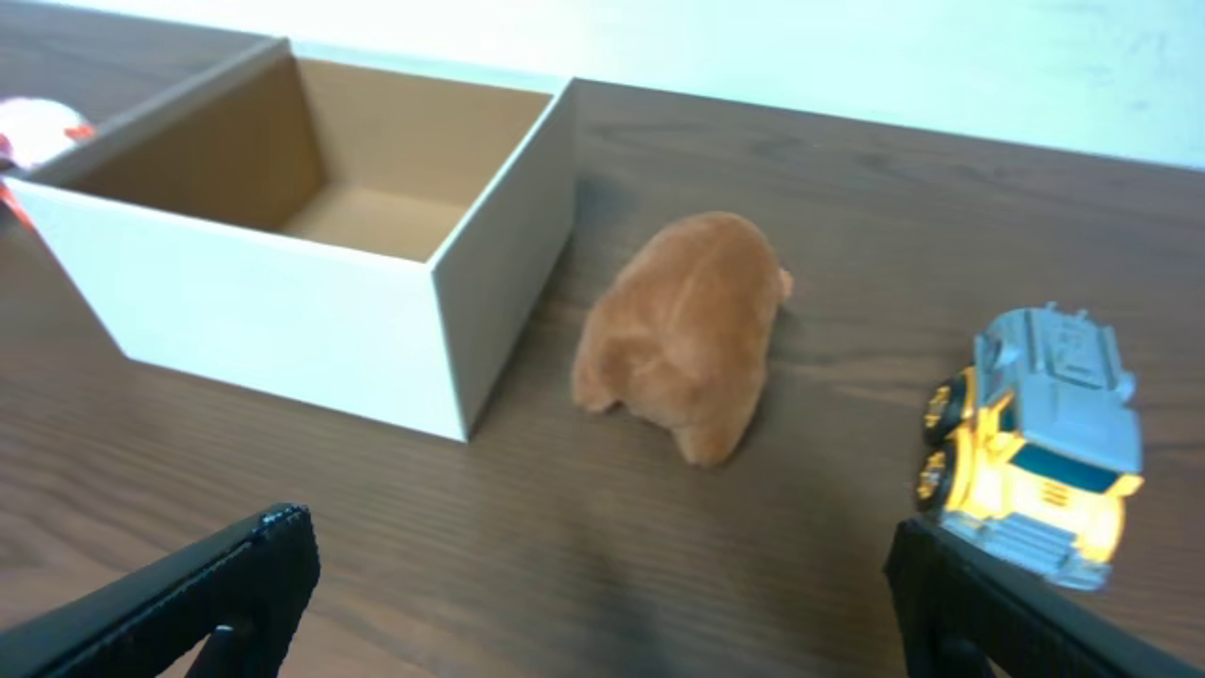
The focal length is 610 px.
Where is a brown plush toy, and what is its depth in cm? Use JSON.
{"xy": [674, 338], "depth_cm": 24.2}
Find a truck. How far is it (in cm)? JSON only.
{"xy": [1030, 468], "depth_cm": 22.5}
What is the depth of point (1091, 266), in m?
0.406
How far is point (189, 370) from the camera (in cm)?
30.0
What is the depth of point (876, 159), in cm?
50.2
